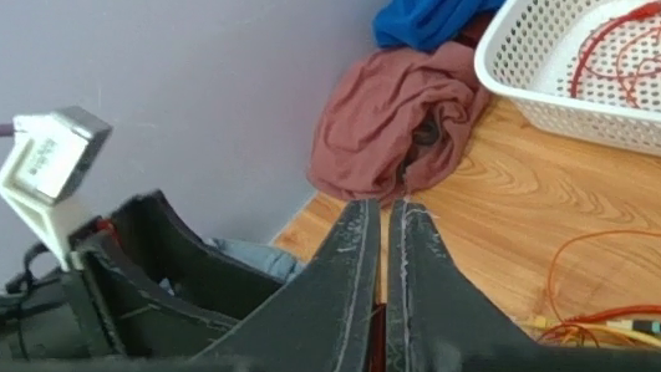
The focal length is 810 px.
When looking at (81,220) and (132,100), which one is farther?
(132,100)

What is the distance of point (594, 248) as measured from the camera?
676mm

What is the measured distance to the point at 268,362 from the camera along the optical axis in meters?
0.08

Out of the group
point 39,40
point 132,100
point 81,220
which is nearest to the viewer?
point 81,220

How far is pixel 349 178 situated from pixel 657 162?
315 millimetres

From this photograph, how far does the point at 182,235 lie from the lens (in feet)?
1.52

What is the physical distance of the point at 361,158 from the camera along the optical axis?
84.9cm

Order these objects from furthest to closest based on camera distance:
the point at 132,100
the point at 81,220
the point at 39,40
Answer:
the point at 132,100, the point at 39,40, the point at 81,220

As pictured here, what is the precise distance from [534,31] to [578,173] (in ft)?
0.58

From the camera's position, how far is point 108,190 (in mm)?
832

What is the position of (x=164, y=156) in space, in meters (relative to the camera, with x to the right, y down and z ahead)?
(-0.172, -0.033, 0.854)

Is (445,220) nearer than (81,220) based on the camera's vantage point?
No

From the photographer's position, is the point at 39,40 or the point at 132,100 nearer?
the point at 39,40

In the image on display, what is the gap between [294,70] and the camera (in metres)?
0.91

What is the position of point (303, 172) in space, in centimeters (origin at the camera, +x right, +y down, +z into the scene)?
(-3.1, -1.7, 95.4)

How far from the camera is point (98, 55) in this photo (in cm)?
78.3

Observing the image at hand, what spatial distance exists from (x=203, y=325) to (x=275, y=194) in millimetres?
579

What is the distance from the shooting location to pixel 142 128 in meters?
0.83

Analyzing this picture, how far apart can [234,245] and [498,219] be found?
292mm

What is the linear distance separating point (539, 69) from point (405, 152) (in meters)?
0.17

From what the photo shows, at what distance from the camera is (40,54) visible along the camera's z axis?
0.75 m

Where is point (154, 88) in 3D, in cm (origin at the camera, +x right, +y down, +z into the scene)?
(-17.7, -10.0, 82.5)

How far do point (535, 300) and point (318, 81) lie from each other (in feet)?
1.26
